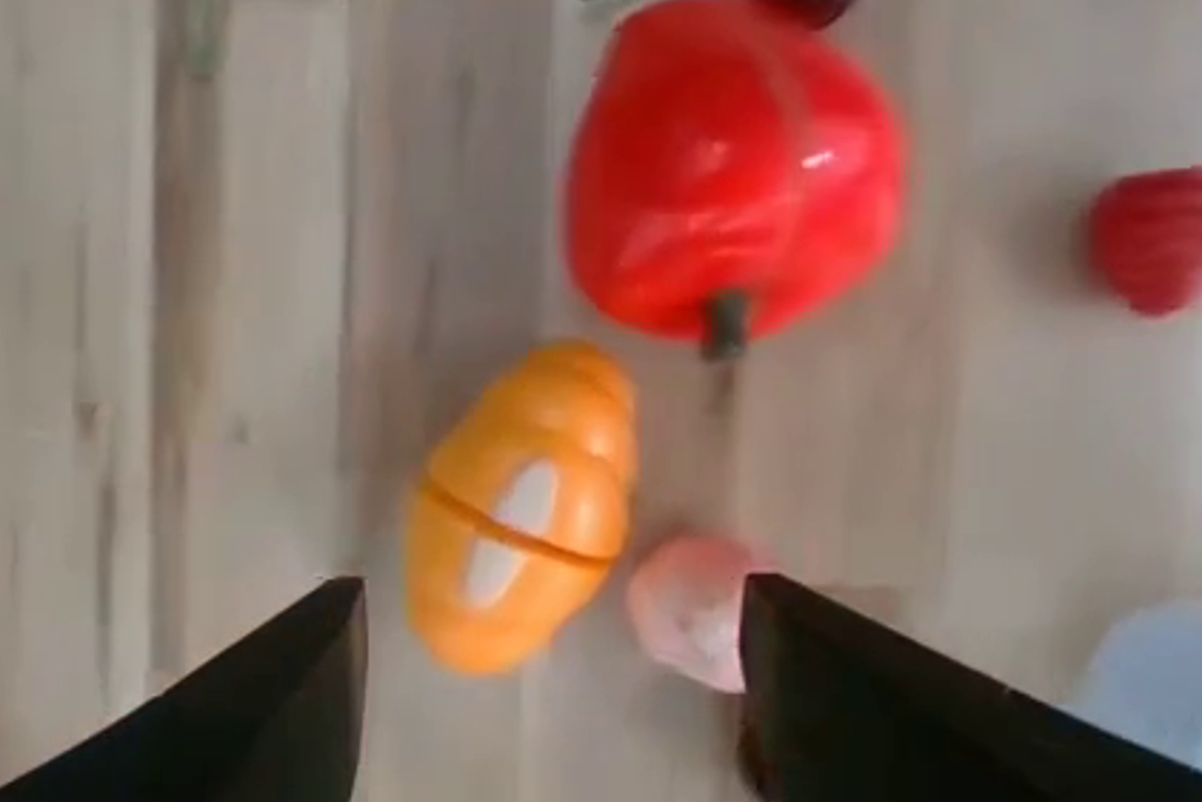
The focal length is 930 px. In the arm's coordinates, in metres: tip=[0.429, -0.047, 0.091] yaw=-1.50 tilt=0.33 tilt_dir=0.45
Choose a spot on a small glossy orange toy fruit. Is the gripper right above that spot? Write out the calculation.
Small glossy orange toy fruit: pixel (521, 509)
Going straight down, the gripper lands at: (579, 534)
Offset right in the image ~ -0.011 m
Offset up in the image ~ 0.005 m
Image right, in the arm's axes = (cos(yaw), sin(yaw)) = (cos(-1.50), sin(-1.50)) = (0.071, -0.997)
Image up, in the arm's axes = (-sin(yaw), cos(yaw)) = (0.997, 0.071)
Move = offset right * image right + offset up * image up = -0.011 * (0.071, -0.997) + 0.005 * (0.997, 0.071) = (0.004, 0.011) m
Goal = tip + move = (0.429, -0.047) + (0.004, 0.011) = (0.433, -0.036) m
Length of the move = sqrt(0.004**2 + 0.011**2) = 0.012 m
Lined up (within 0.02 m)? 0.012 < 0.02, so yes
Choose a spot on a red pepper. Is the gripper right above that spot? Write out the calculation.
Red pepper: pixel (735, 169)
Going straight down, the gripper lands at: (579, 534)
Offset right in the image ~ 0.024 m
Offset up in the image ~ 0.061 m
Image right, in the arm's axes = (cos(yaw), sin(yaw)) = (cos(-1.50), sin(-1.50)) = (0.071, -0.997)
Image up, in the arm's axes = (-sin(yaw), cos(yaw)) = (0.997, 0.071)
Move = offset right * image right + offset up * image up = 0.024 * (0.071, -0.997) + 0.061 * (0.997, 0.071) = (0.063, -0.020) m
Goal = tip + move = (0.429, -0.047) + (0.063, -0.020) = (0.492, -0.067) m
Length of the move = sqrt(0.063**2 + (-0.020)**2) = 0.066 m
Lined up (within 0.02 m)? 0.066 >= 0.02, so no
